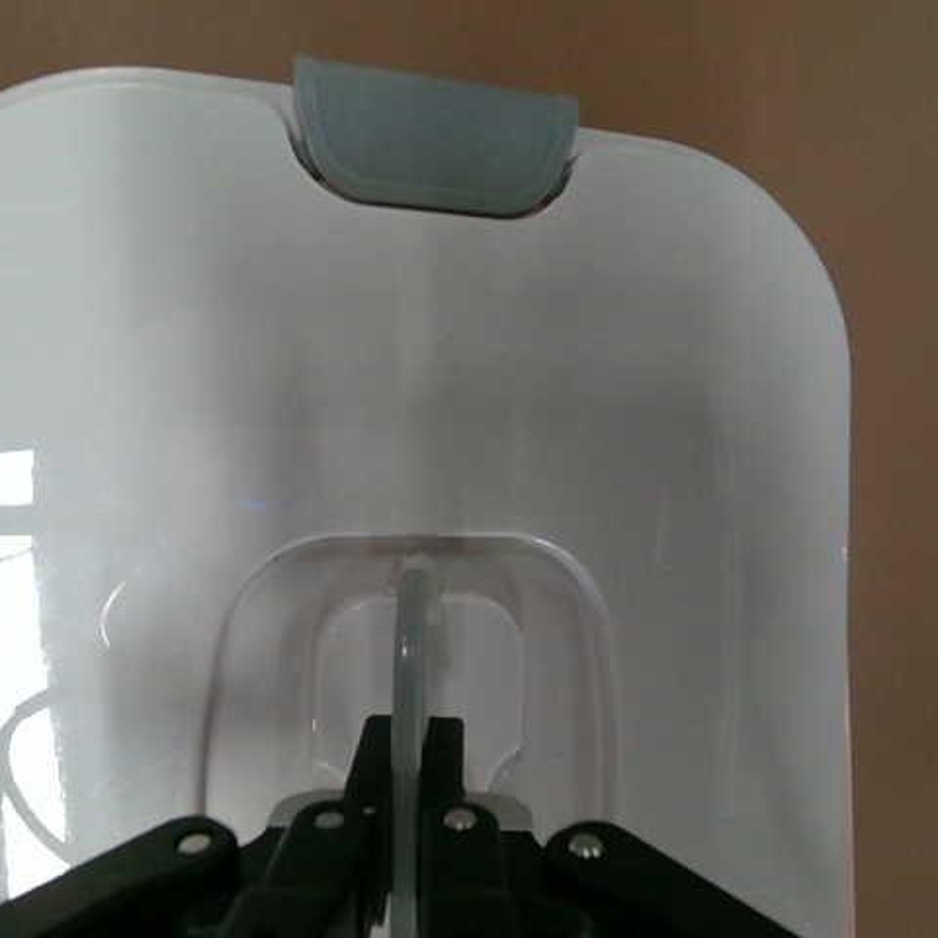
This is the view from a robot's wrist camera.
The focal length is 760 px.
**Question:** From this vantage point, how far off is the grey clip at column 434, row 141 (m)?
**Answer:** 0.196

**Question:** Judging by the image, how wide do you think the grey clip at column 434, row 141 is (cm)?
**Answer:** 3.2

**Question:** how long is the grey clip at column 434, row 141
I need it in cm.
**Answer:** 7.0

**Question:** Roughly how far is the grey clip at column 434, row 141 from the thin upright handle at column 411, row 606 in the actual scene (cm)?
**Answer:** 11.9

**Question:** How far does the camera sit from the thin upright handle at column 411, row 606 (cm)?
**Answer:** 18.4

